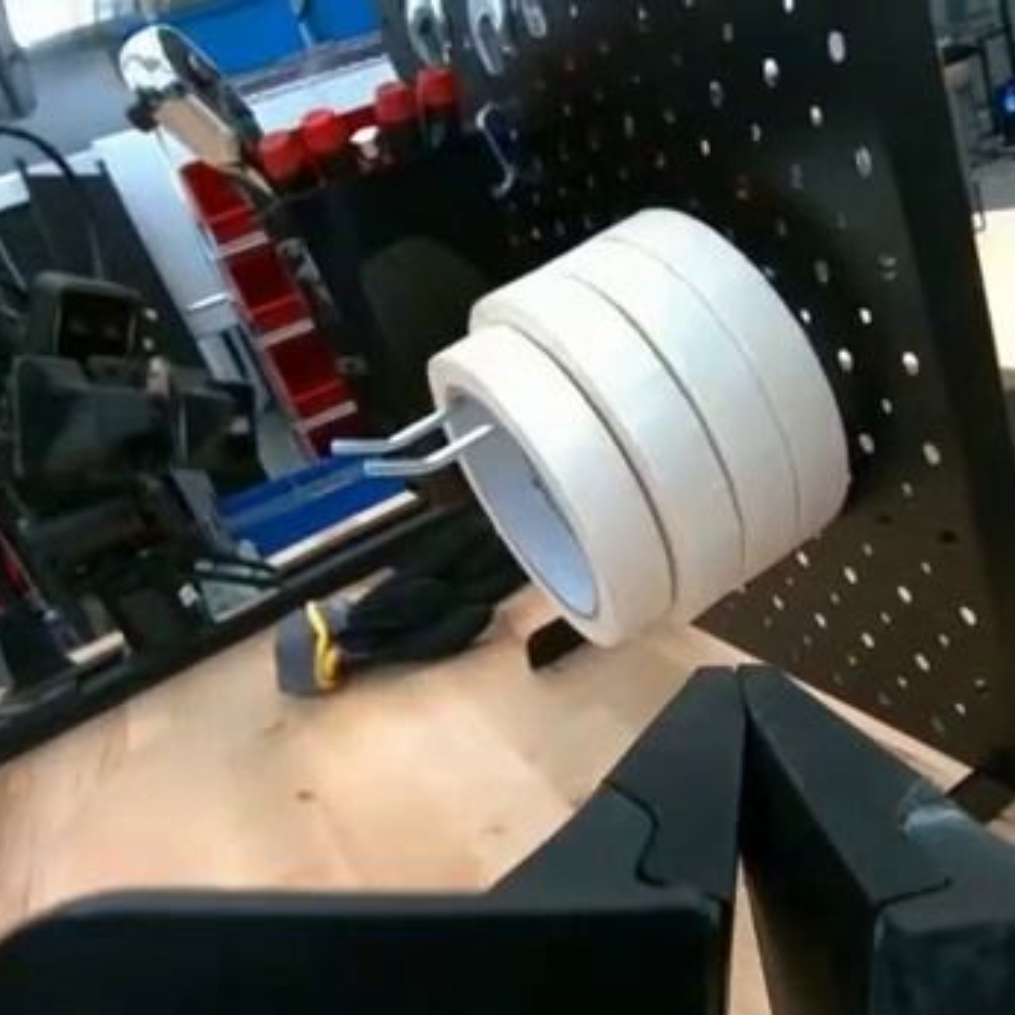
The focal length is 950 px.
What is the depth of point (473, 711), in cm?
49.1
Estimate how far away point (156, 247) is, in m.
3.394
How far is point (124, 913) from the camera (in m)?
0.034
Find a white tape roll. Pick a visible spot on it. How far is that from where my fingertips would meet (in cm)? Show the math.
Where the fingertips would meet: at (734, 695), depth: about 10.9 cm
White tape roll: at (558, 488), depth: about 23.8 cm
Ahead = object depth - fingertip depth = 23.8 - 10.9 = 12.9 cm
Right of the fingertips: about -3.2 cm
Down from the fingertips: about -3.0 cm
Total distance = sqrt(ahead^2 + right^2 + down^2) = sqrt(12.9^2 + (-3.2)^2 + (-3.0)^2) = 13.6 cm
